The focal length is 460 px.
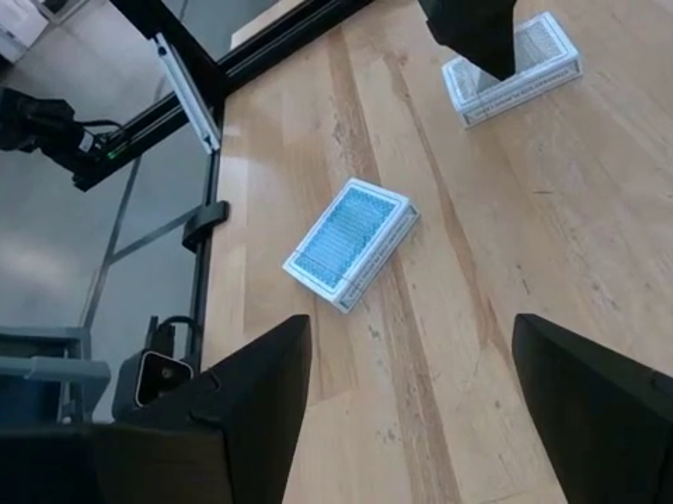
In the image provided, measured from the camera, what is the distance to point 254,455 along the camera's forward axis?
6.9 cm

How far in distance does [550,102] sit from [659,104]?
6.9 cm

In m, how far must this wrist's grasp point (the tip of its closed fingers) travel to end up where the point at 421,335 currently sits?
0.171

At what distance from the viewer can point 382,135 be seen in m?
0.398

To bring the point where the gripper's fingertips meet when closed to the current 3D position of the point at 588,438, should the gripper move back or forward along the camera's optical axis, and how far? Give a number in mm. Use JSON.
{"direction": "back", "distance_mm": 35}

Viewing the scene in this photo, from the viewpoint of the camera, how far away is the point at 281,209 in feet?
1.383

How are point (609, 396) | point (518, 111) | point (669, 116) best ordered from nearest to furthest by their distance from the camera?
point (609, 396) < point (669, 116) < point (518, 111)

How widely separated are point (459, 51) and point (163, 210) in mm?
2351

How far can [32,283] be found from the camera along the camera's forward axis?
9.137 ft

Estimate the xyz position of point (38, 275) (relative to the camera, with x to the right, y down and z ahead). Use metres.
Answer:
(-1.776, 0.139, 2.809)

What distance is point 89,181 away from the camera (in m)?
0.703

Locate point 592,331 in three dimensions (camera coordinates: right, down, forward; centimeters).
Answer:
(13.0, 4.0, 21.9)

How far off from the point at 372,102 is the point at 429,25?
208 mm

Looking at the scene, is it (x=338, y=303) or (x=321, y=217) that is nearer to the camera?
(x=338, y=303)

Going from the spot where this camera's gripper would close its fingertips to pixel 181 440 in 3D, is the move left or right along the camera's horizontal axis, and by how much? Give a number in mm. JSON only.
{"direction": "left", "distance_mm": 35}

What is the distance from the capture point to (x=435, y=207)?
0.320m

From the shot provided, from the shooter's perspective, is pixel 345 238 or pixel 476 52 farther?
pixel 345 238

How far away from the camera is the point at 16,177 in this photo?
13.335ft

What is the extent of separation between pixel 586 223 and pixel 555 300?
51 millimetres

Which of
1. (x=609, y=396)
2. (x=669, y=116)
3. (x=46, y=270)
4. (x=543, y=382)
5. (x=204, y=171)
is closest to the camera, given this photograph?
(x=609, y=396)

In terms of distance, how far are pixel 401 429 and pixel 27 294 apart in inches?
122.29

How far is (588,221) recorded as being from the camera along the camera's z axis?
25.1cm

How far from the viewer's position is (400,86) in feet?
1.385

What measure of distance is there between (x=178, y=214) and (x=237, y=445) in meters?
2.361

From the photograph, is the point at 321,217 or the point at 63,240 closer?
the point at 321,217

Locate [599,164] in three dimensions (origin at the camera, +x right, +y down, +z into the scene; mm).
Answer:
(162, -54, 266)

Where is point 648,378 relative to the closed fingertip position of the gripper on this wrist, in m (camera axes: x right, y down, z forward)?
(0.031, 0.001, -0.041)
